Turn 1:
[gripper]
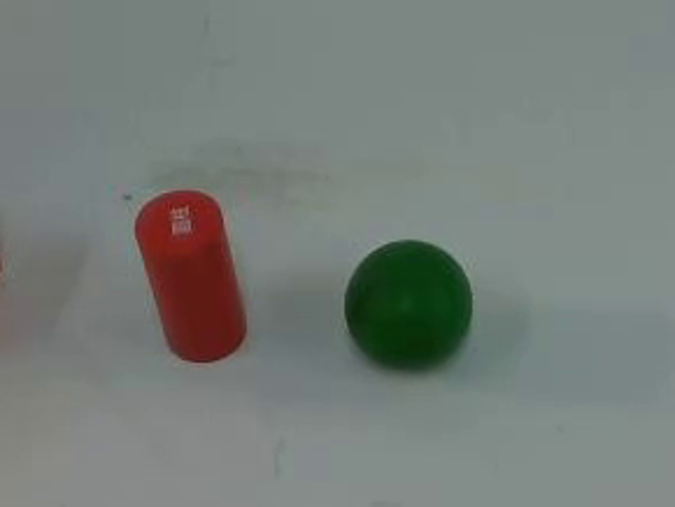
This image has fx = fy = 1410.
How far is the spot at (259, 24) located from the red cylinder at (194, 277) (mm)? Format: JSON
{"result_mm": 190}
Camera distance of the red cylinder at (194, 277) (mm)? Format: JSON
{"result_mm": 461}
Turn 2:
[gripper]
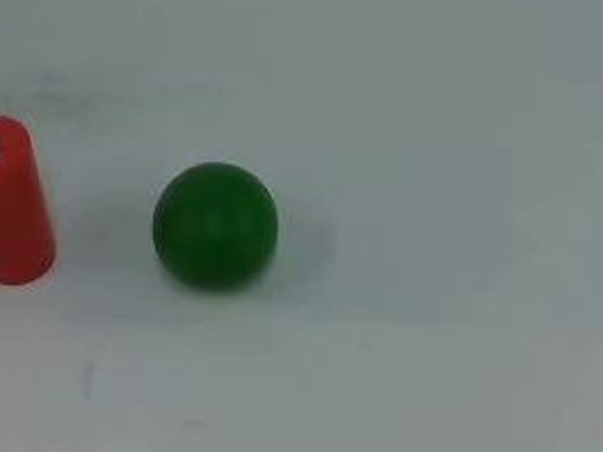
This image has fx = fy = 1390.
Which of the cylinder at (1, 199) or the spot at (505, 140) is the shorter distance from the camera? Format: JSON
{"result": "cylinder at (1, 199)"}
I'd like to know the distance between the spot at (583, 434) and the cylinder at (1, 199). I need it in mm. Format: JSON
{"result_mm": 201}
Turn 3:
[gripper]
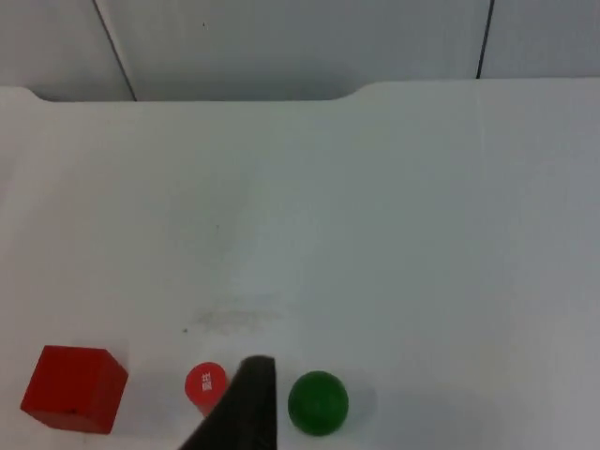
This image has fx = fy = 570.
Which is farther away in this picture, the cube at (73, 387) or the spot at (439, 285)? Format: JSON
{"result": "spot at (439, 285)"}
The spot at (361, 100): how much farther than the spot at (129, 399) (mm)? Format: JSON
{"result_mm": 176}
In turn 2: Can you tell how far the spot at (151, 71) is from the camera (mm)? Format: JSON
{"result_mm": 556}
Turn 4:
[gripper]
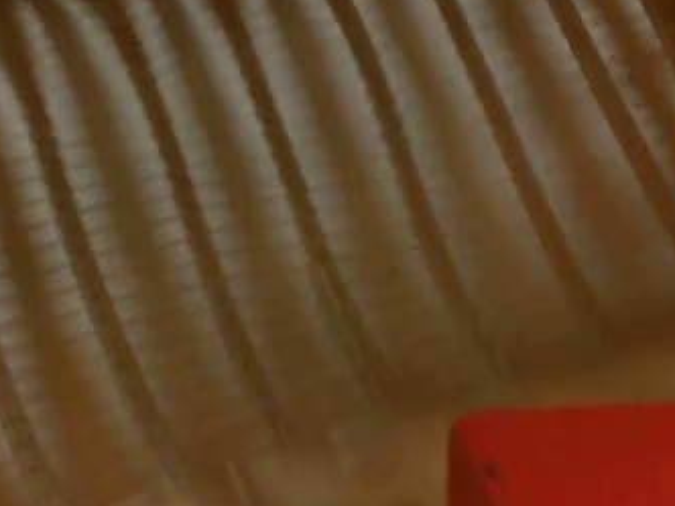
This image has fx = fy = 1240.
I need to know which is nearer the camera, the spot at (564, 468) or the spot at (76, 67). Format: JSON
{"result": "spot at (564, 468)"}
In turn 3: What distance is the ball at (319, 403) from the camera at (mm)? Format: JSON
{"result_mm": 394}
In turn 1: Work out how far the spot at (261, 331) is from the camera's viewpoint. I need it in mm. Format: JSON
{"result_mm": 501}
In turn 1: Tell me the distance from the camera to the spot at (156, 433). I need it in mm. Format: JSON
{"result_mm": 474}
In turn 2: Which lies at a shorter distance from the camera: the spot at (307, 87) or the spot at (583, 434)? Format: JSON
{"result": "spot at (583, 434)"}
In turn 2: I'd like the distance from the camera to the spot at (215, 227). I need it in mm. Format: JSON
{"result_mm": 461}
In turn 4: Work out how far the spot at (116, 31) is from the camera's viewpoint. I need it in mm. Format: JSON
{"result_mm": 308}
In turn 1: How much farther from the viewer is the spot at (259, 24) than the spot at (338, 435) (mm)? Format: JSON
{"result_mm": 150}
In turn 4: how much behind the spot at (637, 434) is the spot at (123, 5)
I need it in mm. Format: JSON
{"result_mm": 195}
